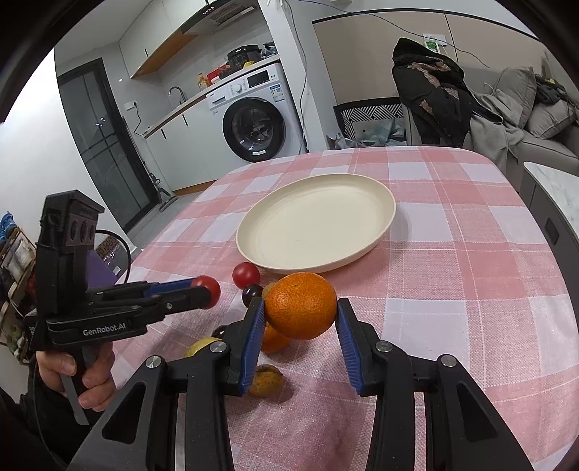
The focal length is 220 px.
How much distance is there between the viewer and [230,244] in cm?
32.2

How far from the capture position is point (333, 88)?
1510 millimetres

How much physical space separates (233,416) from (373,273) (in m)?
0.183

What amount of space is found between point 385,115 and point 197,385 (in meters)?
1.966

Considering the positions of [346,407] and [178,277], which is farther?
[178,277]

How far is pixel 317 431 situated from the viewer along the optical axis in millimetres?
116

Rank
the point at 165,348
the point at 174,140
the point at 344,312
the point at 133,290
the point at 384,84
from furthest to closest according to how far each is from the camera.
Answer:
the point at 174,140, the point at 384,84, the point at 165,348, the point at 133,290, the point at 344,312

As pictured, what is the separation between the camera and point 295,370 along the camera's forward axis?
0.520ft

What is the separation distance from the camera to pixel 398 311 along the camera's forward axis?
0.557ft

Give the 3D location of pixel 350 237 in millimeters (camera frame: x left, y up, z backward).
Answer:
(-59, 15, -253)

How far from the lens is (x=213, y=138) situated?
5.569 ft

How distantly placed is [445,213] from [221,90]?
70.02 inches

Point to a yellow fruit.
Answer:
(202,344)

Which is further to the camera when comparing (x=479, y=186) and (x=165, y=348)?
(x=479, y=186)

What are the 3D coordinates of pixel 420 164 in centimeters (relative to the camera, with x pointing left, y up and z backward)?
(-23.0, 16.2, -35.3)

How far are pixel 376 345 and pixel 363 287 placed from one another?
12.6 centimetres

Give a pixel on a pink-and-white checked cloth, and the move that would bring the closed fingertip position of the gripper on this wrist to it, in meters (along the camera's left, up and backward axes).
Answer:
(452, 253), offset (-0.160, 0.033, -0.063)

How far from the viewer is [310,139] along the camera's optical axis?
147.3 centimetres

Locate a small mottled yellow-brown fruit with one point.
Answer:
(266, 380)

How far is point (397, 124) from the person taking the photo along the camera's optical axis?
1.477 m
